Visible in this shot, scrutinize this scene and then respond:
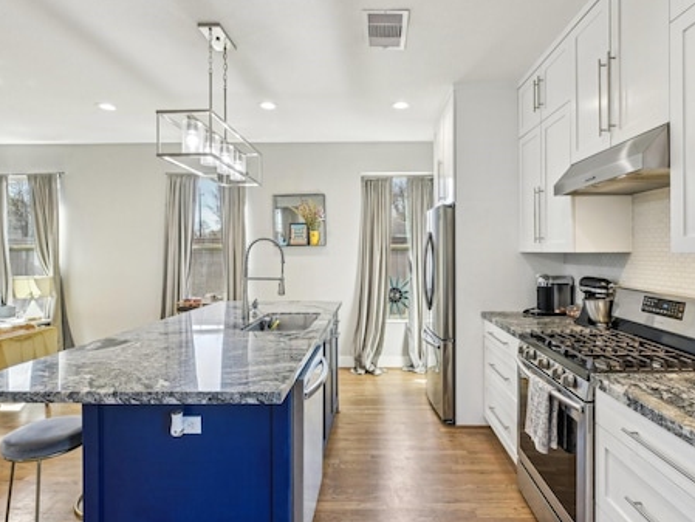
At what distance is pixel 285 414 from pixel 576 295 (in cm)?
244

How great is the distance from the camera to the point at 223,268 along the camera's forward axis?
574 centimetres

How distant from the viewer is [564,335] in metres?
2.50

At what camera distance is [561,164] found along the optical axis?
2.80 meters

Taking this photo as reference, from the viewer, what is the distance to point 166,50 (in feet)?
9.97

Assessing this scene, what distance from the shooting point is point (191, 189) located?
5672 millimetres

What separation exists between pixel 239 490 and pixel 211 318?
65.6 inches

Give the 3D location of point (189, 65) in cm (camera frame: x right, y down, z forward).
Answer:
(-104, -129, 331)

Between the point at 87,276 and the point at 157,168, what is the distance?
1.48m

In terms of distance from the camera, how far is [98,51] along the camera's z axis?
10.1ft

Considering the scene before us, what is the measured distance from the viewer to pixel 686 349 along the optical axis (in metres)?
2.00

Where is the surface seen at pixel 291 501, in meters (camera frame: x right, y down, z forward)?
(-0.20, 0.87, 1.85)

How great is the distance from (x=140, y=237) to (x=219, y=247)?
92 cm

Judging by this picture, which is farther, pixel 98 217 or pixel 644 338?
pixel 98 217

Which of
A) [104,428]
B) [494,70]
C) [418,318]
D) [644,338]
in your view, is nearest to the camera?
[104,428]

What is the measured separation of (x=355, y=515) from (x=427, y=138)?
3988 millimetres

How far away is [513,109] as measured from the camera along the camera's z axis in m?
3.61

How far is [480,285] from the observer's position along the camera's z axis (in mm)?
3645

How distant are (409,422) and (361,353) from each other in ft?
5.58

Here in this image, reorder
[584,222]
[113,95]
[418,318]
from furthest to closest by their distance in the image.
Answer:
[418,318], [113,95], [584,222]

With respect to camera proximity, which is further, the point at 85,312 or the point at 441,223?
the point at 85,312

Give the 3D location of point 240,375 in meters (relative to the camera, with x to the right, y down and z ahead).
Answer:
(-0.37, 0.40, 1.76)

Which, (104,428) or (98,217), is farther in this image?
(98,217)
